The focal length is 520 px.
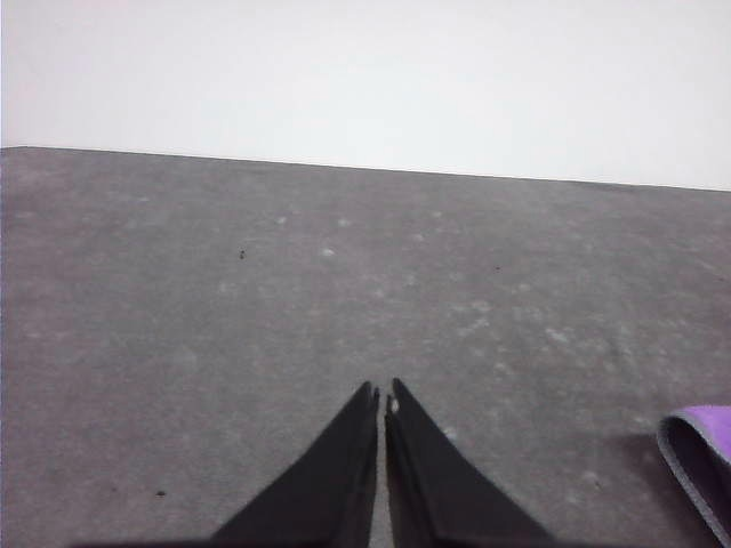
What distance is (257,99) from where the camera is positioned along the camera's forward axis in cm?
66.7

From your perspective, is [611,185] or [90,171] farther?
[611,185]

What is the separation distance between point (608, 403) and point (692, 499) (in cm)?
8.4

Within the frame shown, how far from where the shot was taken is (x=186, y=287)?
16.17 inches

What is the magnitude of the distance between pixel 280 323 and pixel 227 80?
1.338 feet

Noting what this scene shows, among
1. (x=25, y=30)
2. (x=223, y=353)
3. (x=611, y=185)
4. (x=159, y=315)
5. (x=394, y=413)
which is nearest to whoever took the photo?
(x=394, y=413)

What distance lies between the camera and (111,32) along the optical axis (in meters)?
0.62

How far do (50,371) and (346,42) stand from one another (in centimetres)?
50.1

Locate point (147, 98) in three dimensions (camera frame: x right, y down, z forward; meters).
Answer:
(-0.292, -0.219, 0.656)

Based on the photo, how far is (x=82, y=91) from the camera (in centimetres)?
64.7

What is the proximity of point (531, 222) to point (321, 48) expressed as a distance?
33.3 cm

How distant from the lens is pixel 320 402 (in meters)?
0.31

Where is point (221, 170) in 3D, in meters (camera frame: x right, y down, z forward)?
(-0.203, -0.131, 0.664)

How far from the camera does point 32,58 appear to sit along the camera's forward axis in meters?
0.62

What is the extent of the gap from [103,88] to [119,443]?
1.752 ft

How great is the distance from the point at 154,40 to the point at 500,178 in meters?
0.48

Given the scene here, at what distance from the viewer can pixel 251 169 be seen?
2.231ft

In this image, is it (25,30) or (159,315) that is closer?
(159,315)

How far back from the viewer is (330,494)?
0.08 metres

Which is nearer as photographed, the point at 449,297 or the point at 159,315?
the point at 159,315

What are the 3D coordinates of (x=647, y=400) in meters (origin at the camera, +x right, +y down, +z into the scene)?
(0.175, 0.083, 0.342)

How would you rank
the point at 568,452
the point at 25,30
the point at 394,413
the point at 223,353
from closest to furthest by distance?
the point at 394,413, the point at 568,452, the point at 223,353, the point at 25,30

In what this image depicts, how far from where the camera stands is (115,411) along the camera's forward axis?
0.29m
